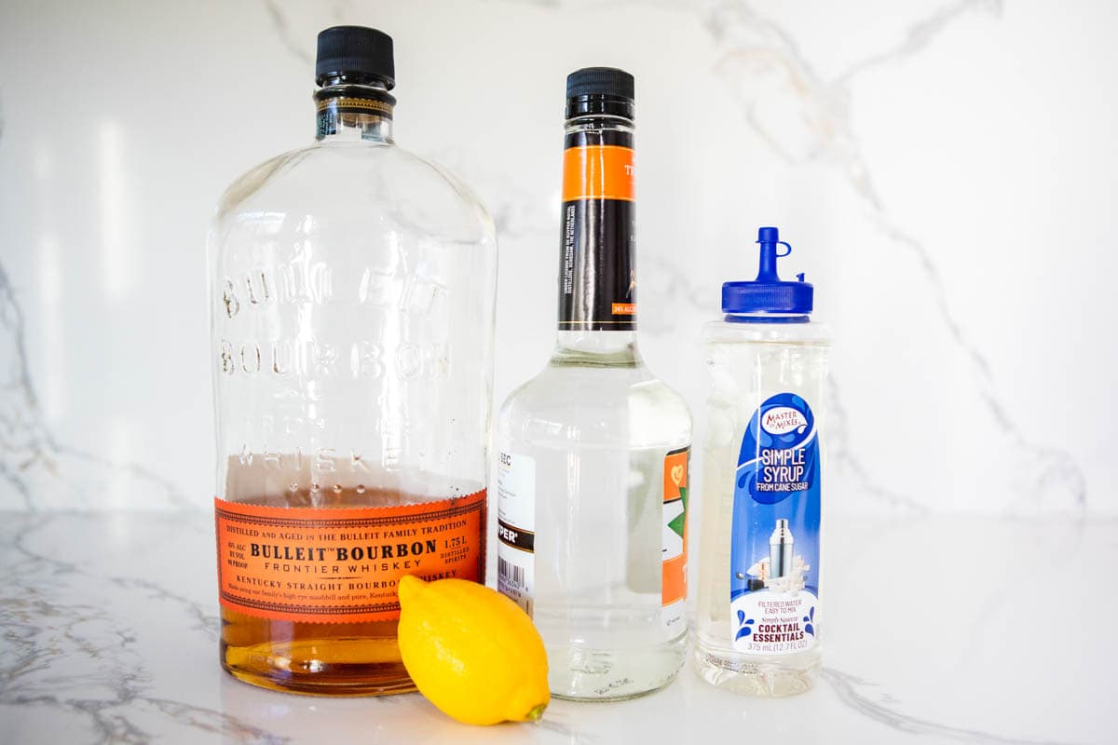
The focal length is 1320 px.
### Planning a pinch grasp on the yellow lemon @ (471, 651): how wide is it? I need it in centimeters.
roughly 5.2 cm

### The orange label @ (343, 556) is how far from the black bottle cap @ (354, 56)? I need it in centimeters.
roughly 21.8 cm

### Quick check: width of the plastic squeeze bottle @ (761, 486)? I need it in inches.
roughly 2.0 in

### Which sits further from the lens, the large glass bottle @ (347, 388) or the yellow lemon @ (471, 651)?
the large glass bottle

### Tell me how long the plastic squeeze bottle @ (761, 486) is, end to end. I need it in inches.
roughly 8.2 in

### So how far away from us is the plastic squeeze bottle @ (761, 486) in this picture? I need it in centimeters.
roughly 58.1 cm

